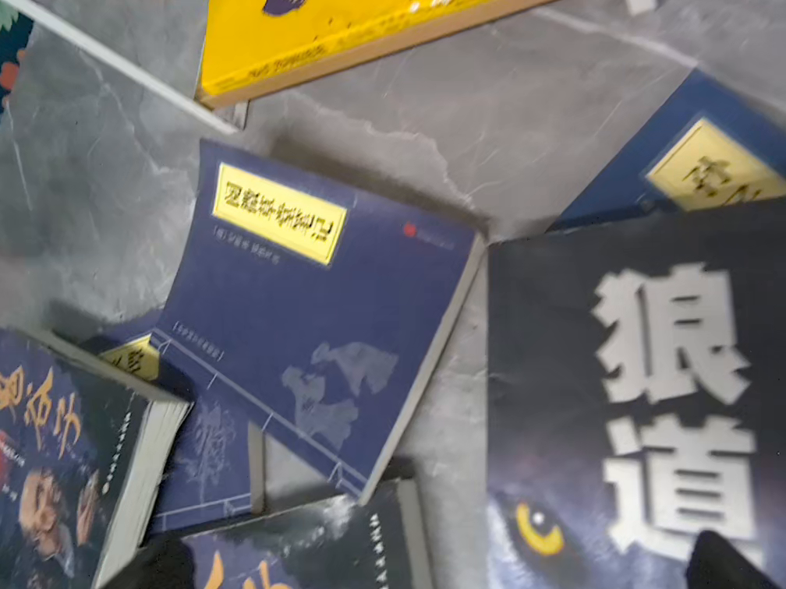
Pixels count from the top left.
- To extend this photo's scene beyond the gripper, continuing away from the navy book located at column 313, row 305, should I add canvas on the right or left edge?
- Right.
- If grasping right here misses the navy book, was the gripper too far to the right or left in the camera view?
- Right.
